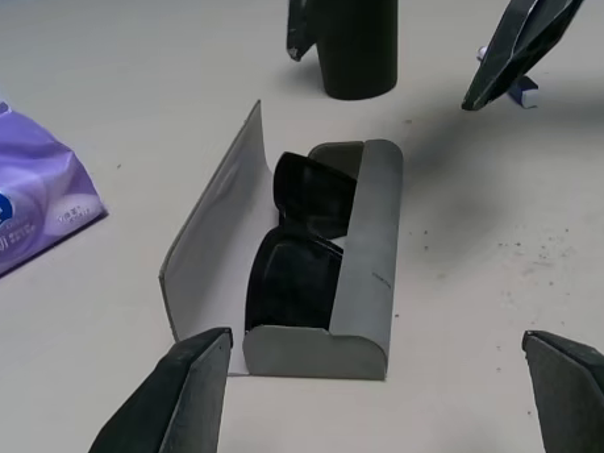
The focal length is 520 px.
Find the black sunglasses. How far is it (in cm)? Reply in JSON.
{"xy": [298, 232], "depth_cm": 23.8}
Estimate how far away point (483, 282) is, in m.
0.231
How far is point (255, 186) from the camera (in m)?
0.287
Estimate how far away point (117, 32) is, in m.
0.677
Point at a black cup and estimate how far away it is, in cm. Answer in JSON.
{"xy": [357, 30], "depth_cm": 36.5}
